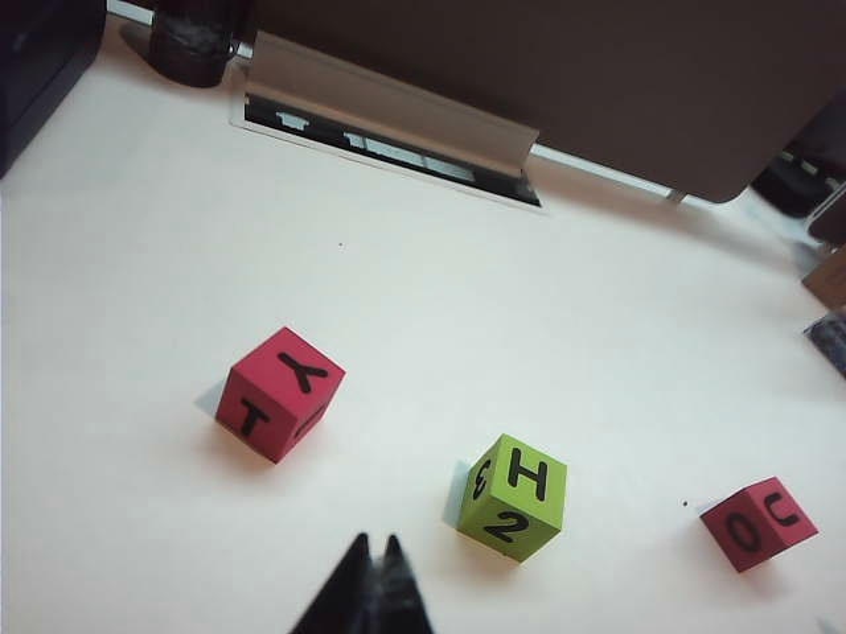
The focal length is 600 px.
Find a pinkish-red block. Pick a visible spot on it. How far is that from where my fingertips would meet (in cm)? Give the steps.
Where the fingertips would meet: pixel (375, 559), depth ≈ 9.5 cm
Pinkish-red block: pixel (280, 388), depth ≈ 34.9 cm
Ahead = object depth - fingertip depth = 34.9 - 9.5 = 25.4 cm
Right of the fingertips ≈ -8.0 cm
Down from the fingertips ≈ 0.3 cm
Distance = √(ahead² + right² + down²) = √(25.4² + (-8.0)² + 0.3²) = 26.6 cm
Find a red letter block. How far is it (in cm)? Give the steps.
Position in the image: (759, 522)
Edges: (721, 547), (794, 502)
Span in the image = √((794 - 721)² + (547 - 502)²) = 86 px
True span ≈ 6.8 cm
Depth = focal length · true span / span in the image = 600 · 6.8 / 86 = 47.4 cm
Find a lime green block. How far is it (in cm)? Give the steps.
Position in the image: (512, 507)
Edges: (491, 547), (539, 452)
Span in the image = √((539 - 491)² + (547 - 452)²) = 106 px
True span ≈ 6.9 cm
Depth = focal length · true span / span in the image = 600 · 6.9 / 106 = 39.1 cm
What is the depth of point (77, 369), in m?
0.360
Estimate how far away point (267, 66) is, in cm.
67.2
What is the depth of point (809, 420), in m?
0.692
